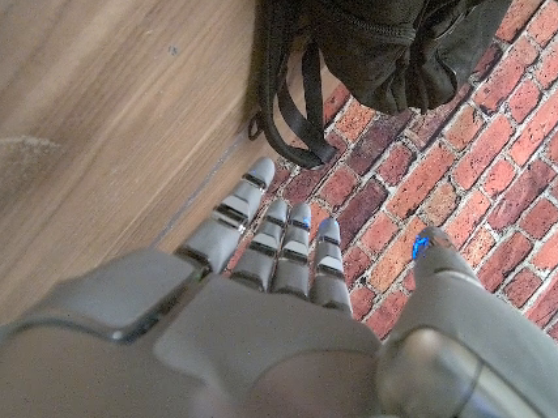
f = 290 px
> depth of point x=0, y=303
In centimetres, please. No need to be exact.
about 27 cm
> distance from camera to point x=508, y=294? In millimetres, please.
about 615 mm
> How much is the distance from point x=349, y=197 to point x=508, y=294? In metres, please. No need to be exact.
about 0.44 m
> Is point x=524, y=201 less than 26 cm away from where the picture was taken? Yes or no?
no
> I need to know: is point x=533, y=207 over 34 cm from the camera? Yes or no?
yes
